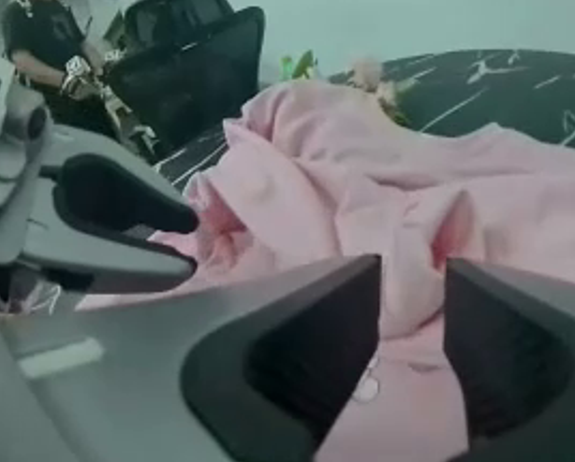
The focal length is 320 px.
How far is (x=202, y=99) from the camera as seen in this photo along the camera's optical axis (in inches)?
43.52

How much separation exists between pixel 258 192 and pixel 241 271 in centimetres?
7.0

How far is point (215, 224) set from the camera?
0.325 meters

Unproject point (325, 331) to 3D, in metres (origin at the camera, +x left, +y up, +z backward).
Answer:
(-0.009, -0.027, -0.092)

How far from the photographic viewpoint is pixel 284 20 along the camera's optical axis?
3.951 feet

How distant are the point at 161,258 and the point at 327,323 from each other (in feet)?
0.477

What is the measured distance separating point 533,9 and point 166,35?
3.252 ft

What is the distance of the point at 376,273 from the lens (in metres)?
0.111

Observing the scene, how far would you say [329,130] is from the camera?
0.316 metres

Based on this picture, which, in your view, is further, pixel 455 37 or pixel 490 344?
pixel 455 37

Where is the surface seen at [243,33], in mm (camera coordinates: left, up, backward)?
(183, 608, -959)

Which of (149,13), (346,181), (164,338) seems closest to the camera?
(164,338)

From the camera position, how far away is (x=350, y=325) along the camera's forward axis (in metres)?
0.103

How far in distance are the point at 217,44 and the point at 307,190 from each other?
859mm

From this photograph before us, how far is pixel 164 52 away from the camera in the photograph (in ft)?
2.824

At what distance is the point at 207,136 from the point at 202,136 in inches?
0.56

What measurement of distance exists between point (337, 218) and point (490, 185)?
4.72 inches

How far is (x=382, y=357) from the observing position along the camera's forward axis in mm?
187

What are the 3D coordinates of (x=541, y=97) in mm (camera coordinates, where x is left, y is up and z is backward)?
(-282, 134, -266)

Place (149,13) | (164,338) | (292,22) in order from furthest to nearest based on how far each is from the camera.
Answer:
1. (292,22)
2. (149,13)
3. (164,338)

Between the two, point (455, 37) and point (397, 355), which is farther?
point (455, 37)

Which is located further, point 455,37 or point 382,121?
point 455,37

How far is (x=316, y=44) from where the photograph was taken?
1.137 m
